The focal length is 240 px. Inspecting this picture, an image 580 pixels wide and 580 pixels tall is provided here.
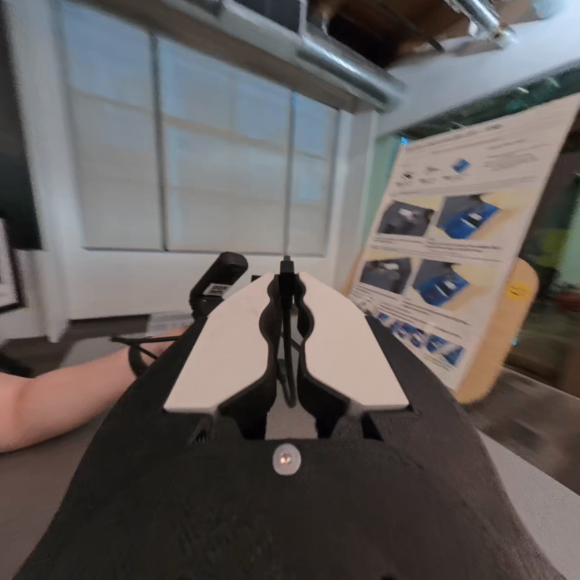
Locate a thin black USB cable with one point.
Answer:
(287, 329)

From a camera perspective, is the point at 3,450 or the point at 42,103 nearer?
the point at 3,450

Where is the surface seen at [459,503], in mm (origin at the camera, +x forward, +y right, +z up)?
(44, 31, -39)

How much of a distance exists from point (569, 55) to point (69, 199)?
418.6 cm

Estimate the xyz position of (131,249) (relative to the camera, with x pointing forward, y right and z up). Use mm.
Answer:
(2603, -1692, 435)

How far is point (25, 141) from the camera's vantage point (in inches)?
40.94

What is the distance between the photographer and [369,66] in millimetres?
2575

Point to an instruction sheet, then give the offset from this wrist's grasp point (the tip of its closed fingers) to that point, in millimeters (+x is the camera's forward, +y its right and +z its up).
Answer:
(455,235), offset (272, 284, 86)

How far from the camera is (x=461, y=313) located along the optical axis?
381 mm

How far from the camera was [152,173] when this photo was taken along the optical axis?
2560mm

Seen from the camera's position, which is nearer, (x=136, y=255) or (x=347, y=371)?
(x=347, y=371)

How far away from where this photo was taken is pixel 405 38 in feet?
9.332

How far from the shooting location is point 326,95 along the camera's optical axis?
3.187m

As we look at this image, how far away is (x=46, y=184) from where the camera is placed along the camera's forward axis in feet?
6.930

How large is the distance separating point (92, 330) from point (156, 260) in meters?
0.907

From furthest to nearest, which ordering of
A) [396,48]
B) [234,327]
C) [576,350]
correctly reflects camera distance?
[396,48]
[576,350]
[234,327]

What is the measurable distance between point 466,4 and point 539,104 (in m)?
1.941

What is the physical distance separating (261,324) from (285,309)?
5.3cm

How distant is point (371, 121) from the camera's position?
10.491ft
